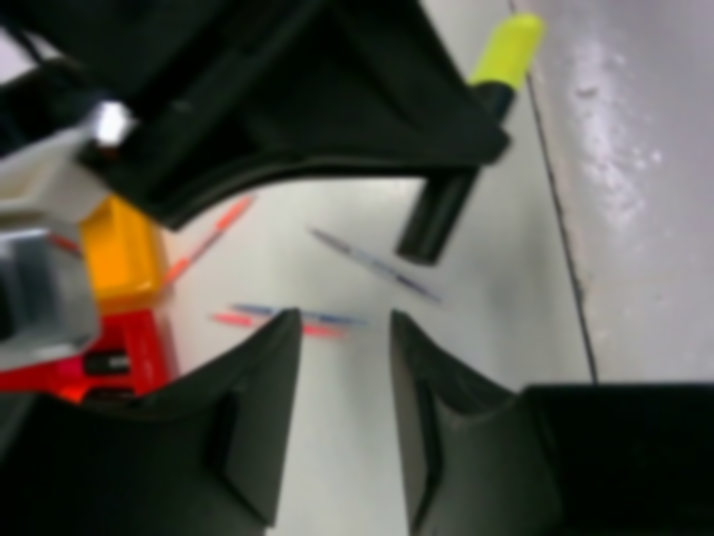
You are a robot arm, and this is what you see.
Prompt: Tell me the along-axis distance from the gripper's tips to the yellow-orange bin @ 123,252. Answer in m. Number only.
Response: 0.206

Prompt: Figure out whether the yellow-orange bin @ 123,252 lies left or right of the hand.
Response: left

